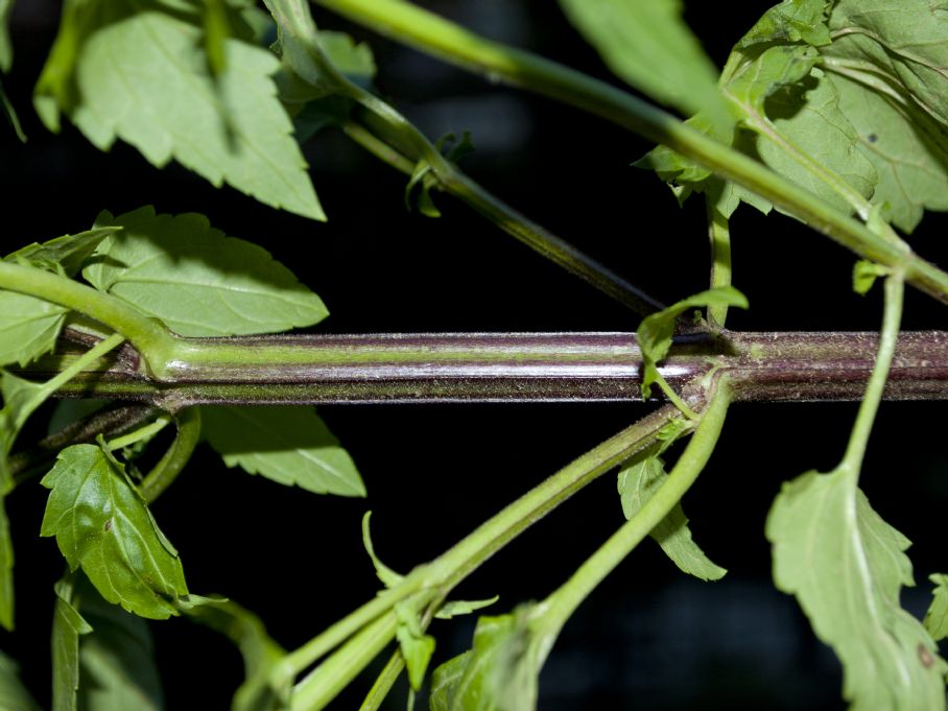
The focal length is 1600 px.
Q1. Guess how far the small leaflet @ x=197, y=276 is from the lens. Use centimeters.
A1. 21.2 centimeters

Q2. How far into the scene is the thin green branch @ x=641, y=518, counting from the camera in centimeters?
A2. 17.8 centimeters

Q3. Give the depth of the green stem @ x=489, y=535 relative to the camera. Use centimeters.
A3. 18.1 centimeters

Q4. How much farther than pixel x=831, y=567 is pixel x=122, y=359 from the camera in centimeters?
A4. 2.6 centimeters

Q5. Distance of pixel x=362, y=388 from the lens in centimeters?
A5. 19.9 centimeters

